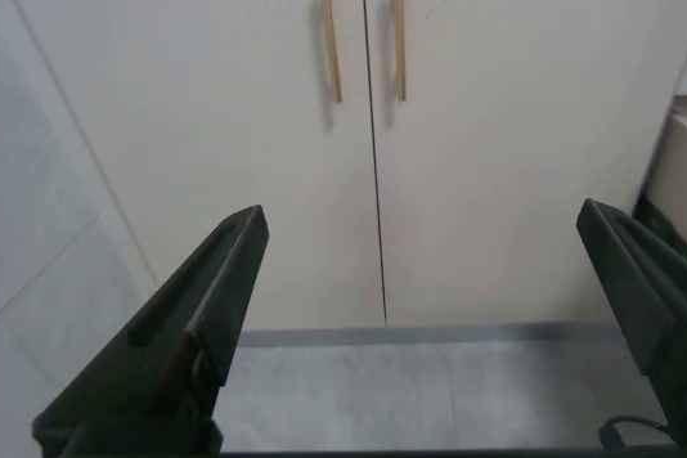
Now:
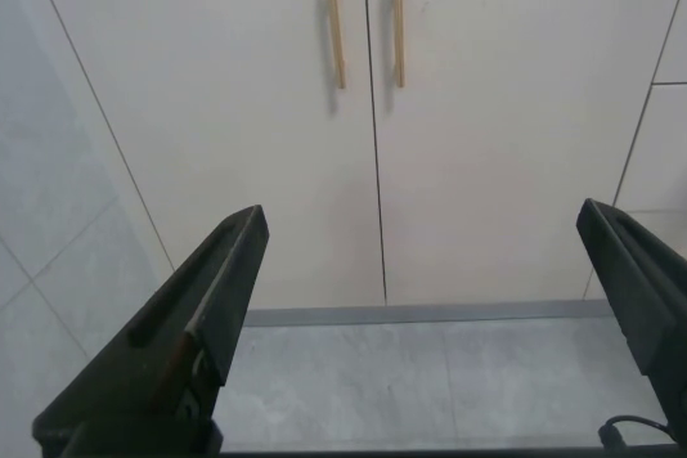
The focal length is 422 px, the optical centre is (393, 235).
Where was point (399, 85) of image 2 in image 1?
[401, 98]
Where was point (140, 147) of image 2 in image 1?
[120, 164]
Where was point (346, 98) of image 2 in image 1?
[343, 110]
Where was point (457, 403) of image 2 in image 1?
[461, 431]
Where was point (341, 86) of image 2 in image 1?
[337, 100]
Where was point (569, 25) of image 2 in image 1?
[587, 33]
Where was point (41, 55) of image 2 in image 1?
[6, 67]
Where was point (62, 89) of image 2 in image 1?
[32, 103]
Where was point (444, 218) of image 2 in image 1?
[448, 237]
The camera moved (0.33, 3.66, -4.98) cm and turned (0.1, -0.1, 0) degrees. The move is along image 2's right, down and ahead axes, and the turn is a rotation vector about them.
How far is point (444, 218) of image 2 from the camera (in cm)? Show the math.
In image 1: (448, 237)
Lens distortion: small
Without the rotation = (448, 237) rotated by (-0.1, 0.1, 0) degrees = (449, 238)
Parallax in y = 238 − 218 = 20 px
Pixels from centre = 238 − 235 = 3 px
Depth = (focal length × move down − pixels from centre × move ahead) / parallax = (422 × 3.66 − 3 × (-4.98)) / 20 = (1544.52 − (-14.94)) / 20 = 1559.46 / 20 = 78.0 cm
